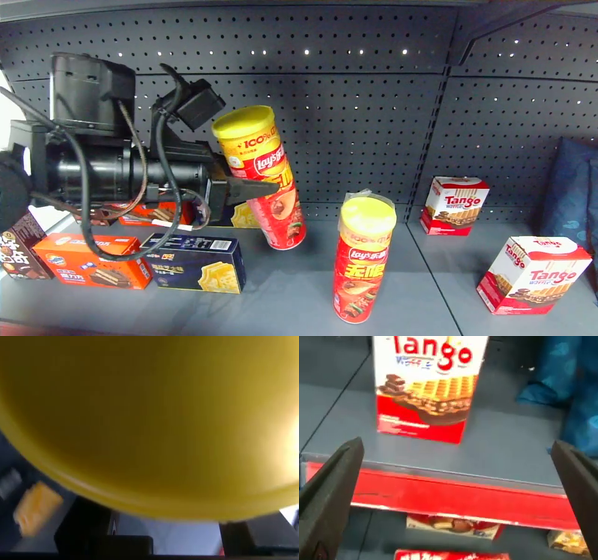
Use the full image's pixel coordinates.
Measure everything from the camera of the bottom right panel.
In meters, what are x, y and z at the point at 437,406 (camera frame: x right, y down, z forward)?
(-0.012, -0.043, 0.251)

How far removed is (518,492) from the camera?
256mm

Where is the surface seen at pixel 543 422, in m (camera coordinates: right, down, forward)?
(0.133, -0.036, 0.351)

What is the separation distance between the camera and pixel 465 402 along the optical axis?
0.813 feet

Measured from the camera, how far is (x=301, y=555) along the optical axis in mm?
63

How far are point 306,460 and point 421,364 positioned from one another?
0.149 m

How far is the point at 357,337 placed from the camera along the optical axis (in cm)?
43.2

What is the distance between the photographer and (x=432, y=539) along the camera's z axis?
0.671 meters

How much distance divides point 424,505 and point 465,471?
0.055 m

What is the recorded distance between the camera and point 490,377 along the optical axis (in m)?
0.442

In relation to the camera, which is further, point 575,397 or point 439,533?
point 439,533

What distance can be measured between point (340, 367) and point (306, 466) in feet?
0.666

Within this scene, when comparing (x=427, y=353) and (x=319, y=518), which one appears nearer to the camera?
(x=319, y=518)

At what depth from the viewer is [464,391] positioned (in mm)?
240

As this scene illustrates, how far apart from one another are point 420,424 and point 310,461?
0.118 m

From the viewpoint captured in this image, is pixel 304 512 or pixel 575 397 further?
pixel 575 397

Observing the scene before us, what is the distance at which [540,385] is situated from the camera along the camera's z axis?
0.380 m
